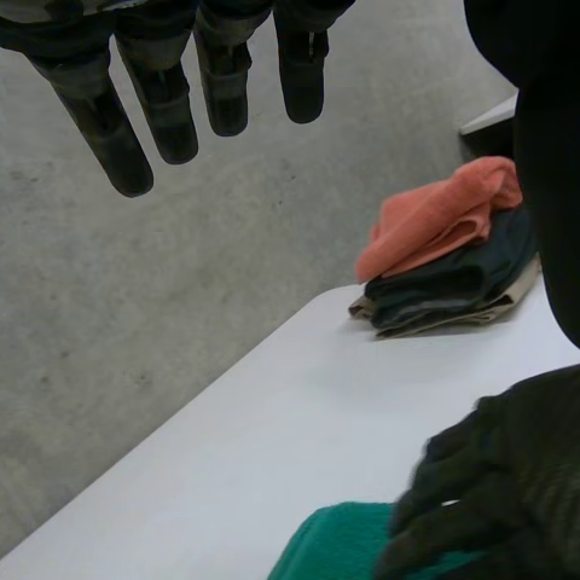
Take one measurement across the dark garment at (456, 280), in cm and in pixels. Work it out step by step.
Real size ≈ 6.9 cm
Endpoints: (443, 256), (471, 308)
Size in the image = √((471 − 443)² + (308 − 256)²) = 59 px
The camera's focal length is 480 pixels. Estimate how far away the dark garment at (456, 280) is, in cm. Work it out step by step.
Distance = focal length × real size ÷ size in the image = 480 × 6.9 ÷ 59 = 56.1 cm
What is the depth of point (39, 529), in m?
0.579
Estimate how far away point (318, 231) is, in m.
1.048
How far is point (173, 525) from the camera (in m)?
0.466
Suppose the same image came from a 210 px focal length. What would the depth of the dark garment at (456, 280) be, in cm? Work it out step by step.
Distance = focal length × real size ÷ size in the image = 210 × 6.9 ÷ 59 = 24.6 cm
